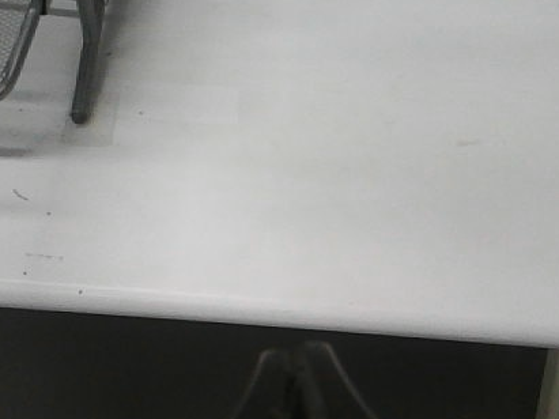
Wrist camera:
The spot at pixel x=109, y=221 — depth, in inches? The spot at pixel x=109, y=221 is at a depth of 14.9 inches.
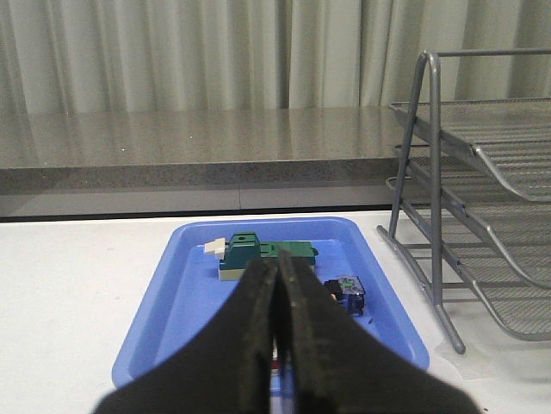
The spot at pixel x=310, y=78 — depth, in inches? The spot at pixel x=310, y=78 is at a depth of 48.7 inches.
